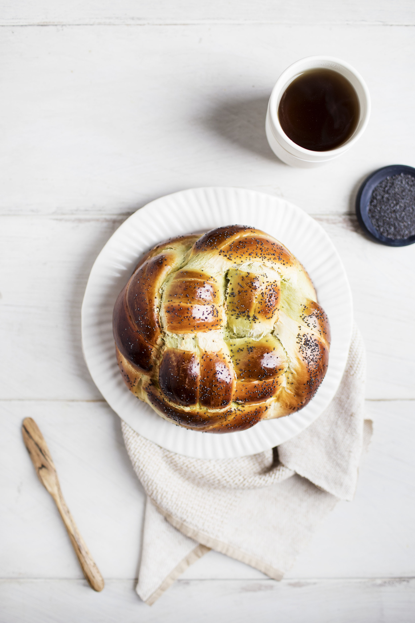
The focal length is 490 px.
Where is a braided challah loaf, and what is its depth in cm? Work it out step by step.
Position in the image: (221, 329)
Endpoints: (115, 313), (328, 348)
Size in pixels = √((328 − 115)² + (348 − 313)²) = 216 px
Actual size ≈ 15.7 cm
Distance from the camera = focal length × actual size ÷ size in pixels = 490 × 15.7 ÷ 216 = 35.6 cm
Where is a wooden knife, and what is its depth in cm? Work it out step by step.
Position in the image: (56, 494)
Endpoints: (24, 418), (99, 589)
Size in pixels = √((99 − 24)² + (589 − 418)²) = 187 px
Actual size ≈ 18.2 cm
Distance from the camera = focal length × actual size ÷ size in pixels = 490 × 18.2 ÷ 187 = 47.7 cm
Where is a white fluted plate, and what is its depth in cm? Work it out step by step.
Position in the image: (205, 219)
Endpoints: (125, 419), (291, 204)
Size in pixels = √((291 − 125)² + (419 − 204)²) = 272 px
Actual size ≈ 24.1 cm
Distance from the camera = focal length × actual size ÷ size in pixels = 490 × 24.1 ÷ 272 = 43.4 cm
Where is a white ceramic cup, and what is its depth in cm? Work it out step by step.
Position in the image: (290, 146)
Endpoints: (282, 161), (346, 63)
Size in pixels = √((346 − 282)² + (161 − 63)²) = 117 px
Actual size ≈ 9.6 cm
Distance from the camera = focal length × actual size ÷ size in pixels = 490 × 9.6 ÷ 117 = 40.2 cm
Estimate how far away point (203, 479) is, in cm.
46.1
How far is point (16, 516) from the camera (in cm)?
48.7
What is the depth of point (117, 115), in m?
0.463
